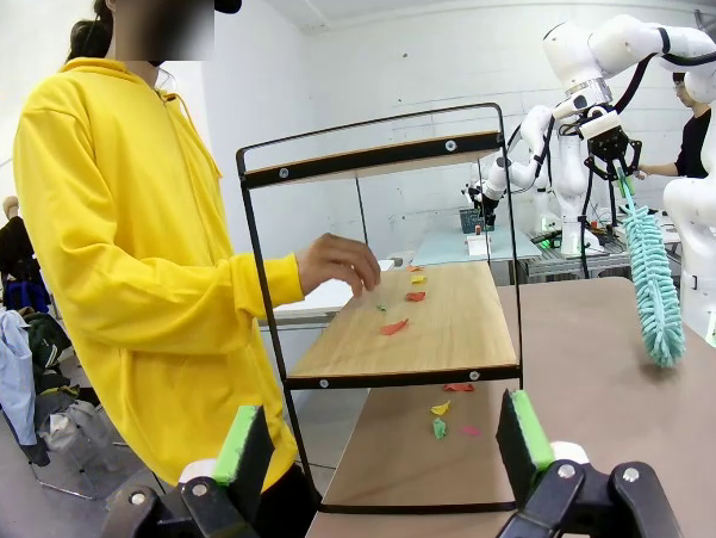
Q: Report the depth value at pixel (x=92, y=240).
[A] 0.18 meters [B] 0.39 meters [C] 0.04 meters [D] 0.09 meters
A: B
Q: How far off is pixel (x=64, y=280) from whoever took this picture?
[A] 0.17 meters [B] 0.82 meters [C] 0.37 meters
A: C
Q: Range to pixel (x=280, y=179)?
[A] 1.34 meters [B] 0.67 meters [C] 0.33 meters
A: C
Q: Depth of pixel (x=355, y=41) from the viewer?
[A] 3.29 meters [B] 2.20 meters
A: A
Q: Depth-wise, which is further back, pixel (x=561, y=186) or pixel (x=22, y=178)?
[A] pixel (x=22, y=178) [B] pixel (x=561, y=186)
A: B
Q: What is the depth value of pixel (x=366, y=210)?
[A] 6.78 meters [B] 12.64 meters [C] 3.63 meters
A: C
Q: How far do you reckon pixel (x=64, y=280) is from pixel (x=355, y=41)?
[A] 7.29 meters [B] 3.51 meters
A: B
